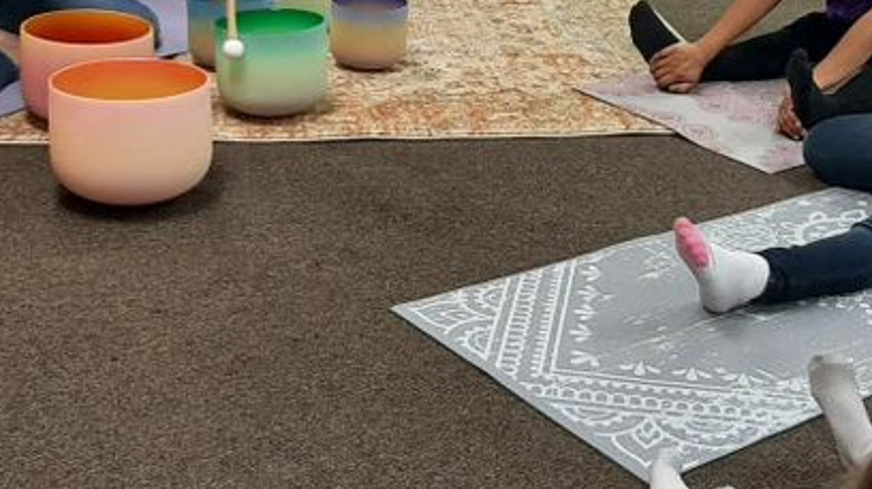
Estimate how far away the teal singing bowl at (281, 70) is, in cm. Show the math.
Opposite edges: (217, 63), (332, 63)
True size ≈ 19.9 cm
Size in pixels = 332 − 217 = 115 px
Focal length ≈ 1530 px
Depth = focal length × true size ÷ size in pixels = 1530 × 19.9 ÷ 115 = 264.8 cm
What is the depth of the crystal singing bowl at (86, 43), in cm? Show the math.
Opposite edges: (22, 99), (151, 23)
True size ≈ 24.9 cm
Size in pixels = √((151 − 22)² + (99 − 23)²) = 150 px
Depth = focal length × true size ÷ size in pixels = 1530 × 24.9 ÷ 150 = 254.0 cm
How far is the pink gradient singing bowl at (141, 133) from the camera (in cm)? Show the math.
Opposite edges: (47, 133), (215, 133)
True size ≈ 24.2 cm
Size in pixels = 215 − 47 = 168 px
Depth = focal length × true size ÷ size in pixels = 1530 × 24.2 ÷ 168 = 220.4 cm
